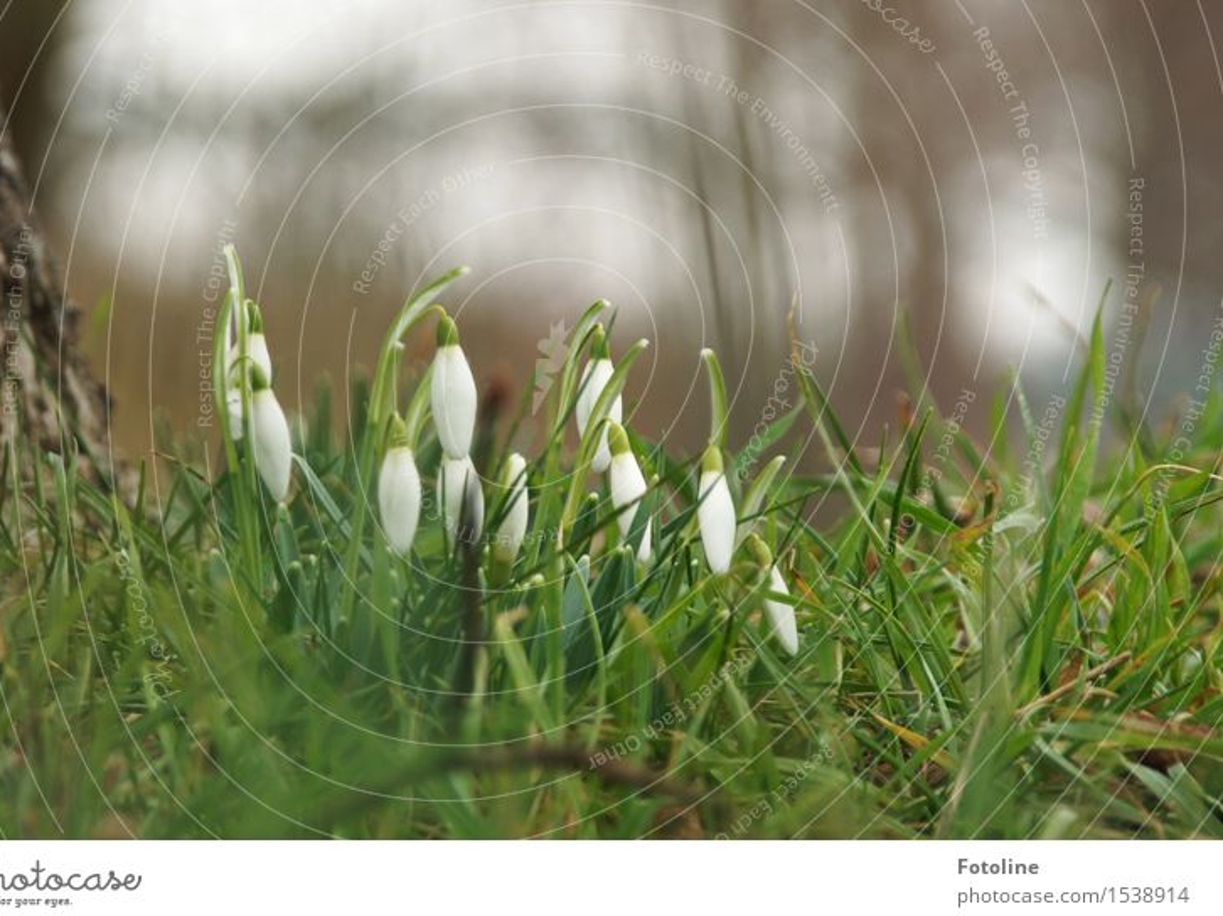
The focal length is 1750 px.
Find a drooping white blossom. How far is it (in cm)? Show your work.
Location: (452, 393)
Opposite edges: (443, 314), (459, 458)
Apparent size = sqrt((459 - 443)^2 + (458 - 314)^2) = 145 px
Real size: about 2.5 cm
Distance from the camera = focal length * real size / apparent size = 1750 * 2.5 / 145 = 30.2 cm
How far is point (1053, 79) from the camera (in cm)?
41.5
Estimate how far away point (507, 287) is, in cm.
36.7
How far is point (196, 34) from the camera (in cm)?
39.0
